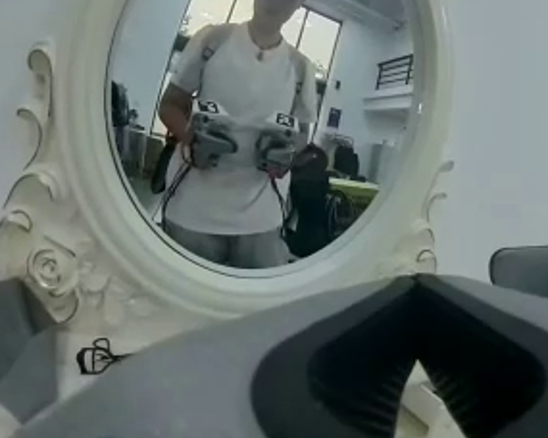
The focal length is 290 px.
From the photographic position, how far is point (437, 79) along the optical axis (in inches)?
15.11

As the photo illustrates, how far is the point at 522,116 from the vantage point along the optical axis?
19.35 inches

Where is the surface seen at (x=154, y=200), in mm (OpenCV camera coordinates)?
(-155, -19, 409)

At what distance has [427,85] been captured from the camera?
402mm

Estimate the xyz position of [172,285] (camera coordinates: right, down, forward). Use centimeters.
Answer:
(-12.5, 8.2, 39.2)

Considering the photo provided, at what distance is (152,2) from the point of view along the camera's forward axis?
328mm

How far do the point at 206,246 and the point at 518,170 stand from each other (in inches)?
27.30

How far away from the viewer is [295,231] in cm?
46.7

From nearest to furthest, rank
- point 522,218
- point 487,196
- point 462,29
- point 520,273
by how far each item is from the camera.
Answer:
point 520,273 < point 462,29 < point 487,196 < point 522,218

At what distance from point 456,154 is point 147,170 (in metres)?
0.500

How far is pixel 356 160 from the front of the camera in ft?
1.499

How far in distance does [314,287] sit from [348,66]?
0.343 m

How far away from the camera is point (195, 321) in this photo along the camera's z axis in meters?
0.415

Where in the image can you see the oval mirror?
(437, 33)

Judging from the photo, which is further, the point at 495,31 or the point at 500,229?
the point at 500,229

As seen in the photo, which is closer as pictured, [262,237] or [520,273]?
[520,273]

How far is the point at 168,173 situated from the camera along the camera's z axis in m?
0.407

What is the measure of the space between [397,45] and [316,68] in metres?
0.151
